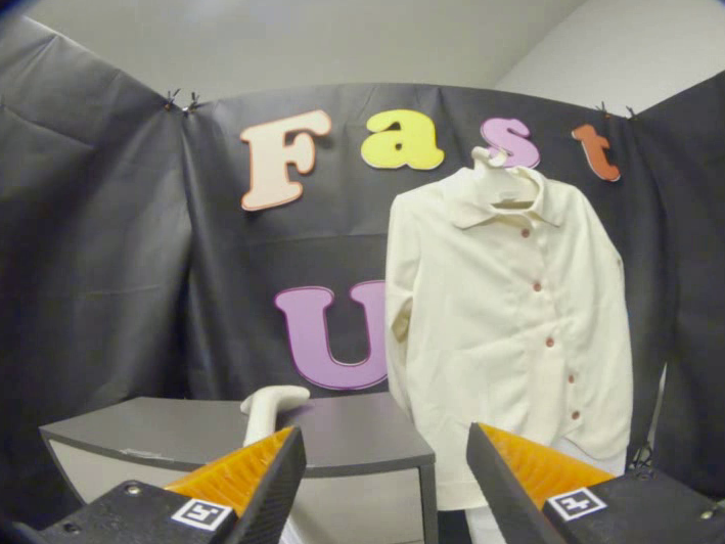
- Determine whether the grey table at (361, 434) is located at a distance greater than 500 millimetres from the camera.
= no
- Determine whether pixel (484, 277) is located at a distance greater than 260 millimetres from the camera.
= yes
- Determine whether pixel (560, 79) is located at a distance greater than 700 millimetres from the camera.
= yes
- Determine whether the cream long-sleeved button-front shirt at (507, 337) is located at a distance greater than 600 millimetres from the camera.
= no
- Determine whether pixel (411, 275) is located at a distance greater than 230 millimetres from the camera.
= yes
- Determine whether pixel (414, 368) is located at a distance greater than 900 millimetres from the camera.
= no
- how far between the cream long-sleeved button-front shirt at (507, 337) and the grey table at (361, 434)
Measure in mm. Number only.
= 254
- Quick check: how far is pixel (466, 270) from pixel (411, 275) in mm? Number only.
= 82
